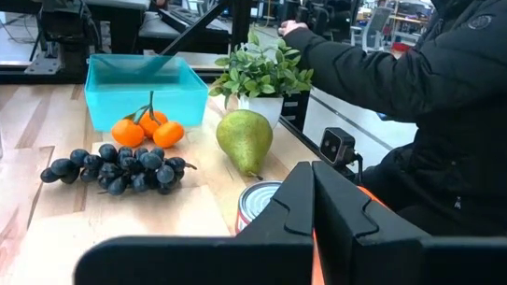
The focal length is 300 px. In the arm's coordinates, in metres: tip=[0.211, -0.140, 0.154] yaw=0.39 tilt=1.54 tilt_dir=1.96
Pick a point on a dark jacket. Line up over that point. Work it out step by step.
Dark jacket: pixel (469, 89)
Going straight down, the gripper lands: below the image
Error right in the image ≈ 0.257 m
Error up in the image ≈ 0.319 m
Image right, in the arm's axes = (cos(yaw), sin(yaw)) = (cos(0.39), sin(0.39)) = (0.925, 0.380)
Image up, in the arm's axes = (-sin(yaw), cos(yaw)) = (-0.380, 0.925)
Move = error right × image right + error up × image up = 0.257 × (0.925, 0.380) + 0.319 × (-0.380, 0.925) = (0.117, 0.393) m
New position = tip + move = (0.211, -0.140) + (0.117, 0.393) = (0.328, 0.253) m
Distance to move = √(0.117² + 0.393²) = 0.410 m
Already lined up (within 0.02 m)? 0.410 ≥ 0.02, so no
